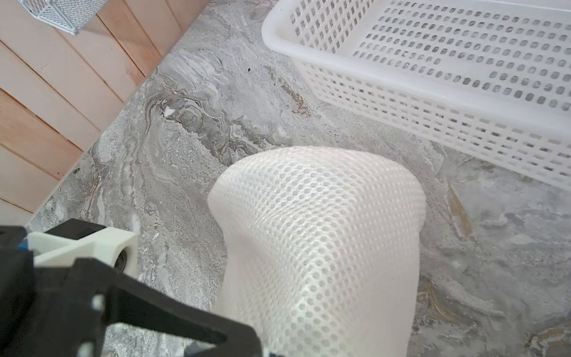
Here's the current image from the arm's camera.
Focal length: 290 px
Operator: Find any basket and give the pixel.
Robot: 454,138
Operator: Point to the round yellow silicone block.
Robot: Not in view
Operator: Point to the table, then give the depth in centimetres.
Robot: 566,310, 22.4 centimeters
